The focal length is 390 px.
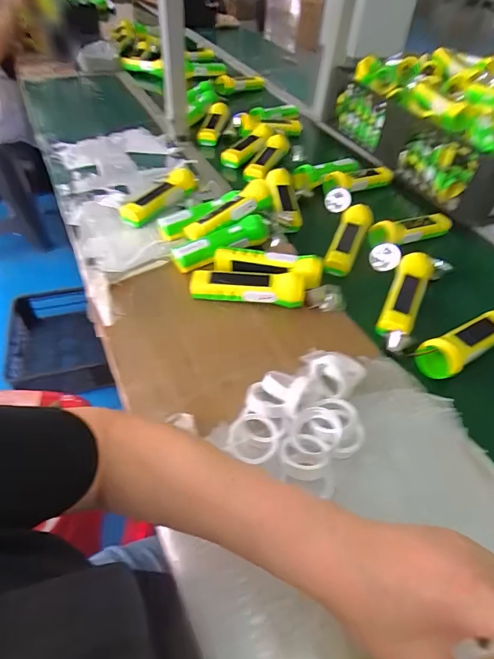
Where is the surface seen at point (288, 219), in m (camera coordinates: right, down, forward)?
(0.070, -0.185, 0.656)

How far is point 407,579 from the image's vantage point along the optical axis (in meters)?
0.197

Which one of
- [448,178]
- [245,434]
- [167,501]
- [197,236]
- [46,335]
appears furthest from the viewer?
[46,335]

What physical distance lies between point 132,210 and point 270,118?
0.459m

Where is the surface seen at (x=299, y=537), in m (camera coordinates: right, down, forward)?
(0.032, 0.125, 0.233)

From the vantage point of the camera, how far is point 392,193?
78.8 cm

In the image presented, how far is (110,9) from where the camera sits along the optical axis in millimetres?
851

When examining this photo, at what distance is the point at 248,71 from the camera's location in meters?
0.961

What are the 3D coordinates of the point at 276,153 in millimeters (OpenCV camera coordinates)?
(61, -367, 811)

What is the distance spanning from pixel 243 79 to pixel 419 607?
1090 mm

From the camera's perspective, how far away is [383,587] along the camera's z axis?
202 millimetres

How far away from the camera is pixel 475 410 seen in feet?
2.591

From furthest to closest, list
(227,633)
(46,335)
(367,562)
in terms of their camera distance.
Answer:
(46,335) → (227,633) → (367,562)

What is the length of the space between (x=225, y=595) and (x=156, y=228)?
0.509 metres

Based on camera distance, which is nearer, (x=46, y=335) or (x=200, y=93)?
(x=200, y=93)

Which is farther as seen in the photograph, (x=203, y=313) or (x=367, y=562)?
(x=203, y=313)

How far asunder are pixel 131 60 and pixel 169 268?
22.89 inches

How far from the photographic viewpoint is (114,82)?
86.5 centimetres

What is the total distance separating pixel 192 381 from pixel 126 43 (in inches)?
33.16

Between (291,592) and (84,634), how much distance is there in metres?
0.208

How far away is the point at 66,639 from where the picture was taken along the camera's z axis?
177mm

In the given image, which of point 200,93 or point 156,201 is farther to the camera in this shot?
point 200,93

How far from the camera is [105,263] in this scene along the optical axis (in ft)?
1.986
